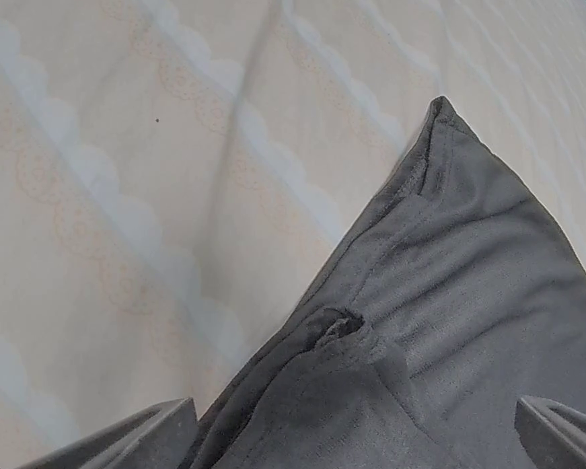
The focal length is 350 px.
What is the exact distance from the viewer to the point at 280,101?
0.185 meters

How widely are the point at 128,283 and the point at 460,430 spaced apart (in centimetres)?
19.2

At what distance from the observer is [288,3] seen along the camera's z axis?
205mm

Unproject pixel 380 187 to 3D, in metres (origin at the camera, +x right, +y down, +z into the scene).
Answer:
(0.050, -0.027, 0.199)

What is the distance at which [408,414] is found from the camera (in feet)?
0.521

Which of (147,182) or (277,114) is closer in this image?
(147,182)

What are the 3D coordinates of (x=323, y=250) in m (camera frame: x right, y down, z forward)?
(0.015, 0.008, 0.175)

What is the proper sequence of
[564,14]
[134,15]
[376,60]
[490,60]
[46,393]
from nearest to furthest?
[46,393] < [134,15] < [376,60] < [490,60] < [564,14]

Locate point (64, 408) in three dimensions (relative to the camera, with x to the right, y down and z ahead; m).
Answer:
(-0.089, 0.065, 0.115)

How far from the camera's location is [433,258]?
0.190 meters

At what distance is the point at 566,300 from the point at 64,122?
37.3 centimetres

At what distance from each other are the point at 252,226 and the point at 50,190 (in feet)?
0.289

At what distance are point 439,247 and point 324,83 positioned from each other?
0.392 ft

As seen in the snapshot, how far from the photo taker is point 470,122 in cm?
25.2

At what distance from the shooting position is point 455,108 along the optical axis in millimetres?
247

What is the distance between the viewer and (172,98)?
0.524ft

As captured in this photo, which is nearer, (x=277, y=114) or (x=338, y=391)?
(x=338, y=391)

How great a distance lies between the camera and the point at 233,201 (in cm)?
16.2

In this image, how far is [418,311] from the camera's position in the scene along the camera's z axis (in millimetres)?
181

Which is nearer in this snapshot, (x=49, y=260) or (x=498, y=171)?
(x=49, y=260)

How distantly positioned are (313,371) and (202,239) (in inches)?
2.92

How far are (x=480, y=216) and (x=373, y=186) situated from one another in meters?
0.082

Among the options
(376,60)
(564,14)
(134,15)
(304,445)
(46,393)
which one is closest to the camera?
(46,393)
